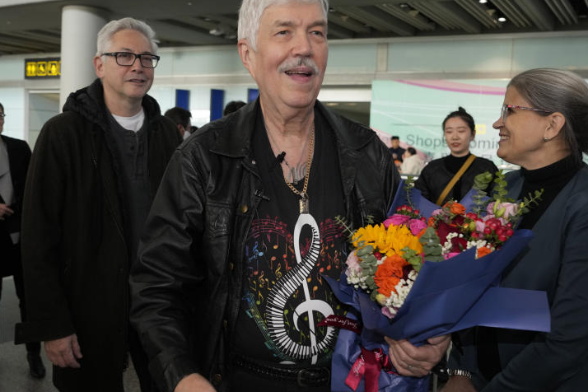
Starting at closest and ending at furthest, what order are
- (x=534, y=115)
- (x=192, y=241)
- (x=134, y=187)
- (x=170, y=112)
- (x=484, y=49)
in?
(x=192, y=241), (x=534, y=115), (x=134, y=187), (x=170, y=112), (x=484, y=49)

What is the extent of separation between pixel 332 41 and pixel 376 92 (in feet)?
4.89

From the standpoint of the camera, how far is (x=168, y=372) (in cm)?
129

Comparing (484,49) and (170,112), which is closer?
(170,112)

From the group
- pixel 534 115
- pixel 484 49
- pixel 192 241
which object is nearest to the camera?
pixel 192 241

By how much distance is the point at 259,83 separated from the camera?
62.9 inches

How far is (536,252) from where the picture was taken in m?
1.75

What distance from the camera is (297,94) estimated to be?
1.49m

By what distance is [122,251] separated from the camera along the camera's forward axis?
2.28 m

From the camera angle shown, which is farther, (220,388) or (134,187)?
(134,187)

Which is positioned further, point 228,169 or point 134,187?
point 134,187

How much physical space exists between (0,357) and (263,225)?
143 inches

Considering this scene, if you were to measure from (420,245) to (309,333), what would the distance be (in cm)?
40

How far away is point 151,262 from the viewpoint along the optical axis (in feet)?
4.68

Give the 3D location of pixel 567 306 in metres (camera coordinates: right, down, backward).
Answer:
(0.80, 0.33, -1.64)

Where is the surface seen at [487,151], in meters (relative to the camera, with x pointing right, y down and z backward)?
(3.84, -0.89, -10.99)

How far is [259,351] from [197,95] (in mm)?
12613

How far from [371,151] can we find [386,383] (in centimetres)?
65

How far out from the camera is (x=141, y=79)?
2.43 m

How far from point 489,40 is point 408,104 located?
1950mm

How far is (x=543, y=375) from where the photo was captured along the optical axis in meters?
1.63

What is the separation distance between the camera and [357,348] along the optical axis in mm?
1457

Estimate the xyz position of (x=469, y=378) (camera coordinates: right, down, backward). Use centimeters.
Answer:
(61, 64, -196)
